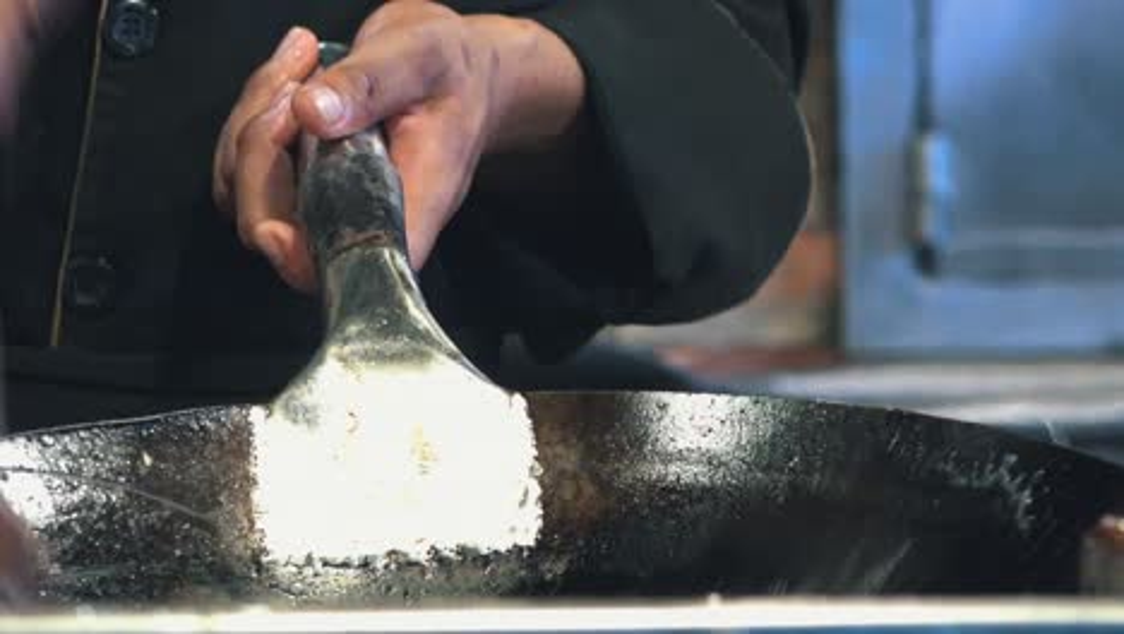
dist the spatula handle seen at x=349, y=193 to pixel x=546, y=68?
Roughly 0.23 m.

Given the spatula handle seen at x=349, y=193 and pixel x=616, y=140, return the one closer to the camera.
The spatula handle seen at x=349, y=193.

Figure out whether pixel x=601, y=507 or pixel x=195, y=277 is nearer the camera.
Pixel x=601, y=507.

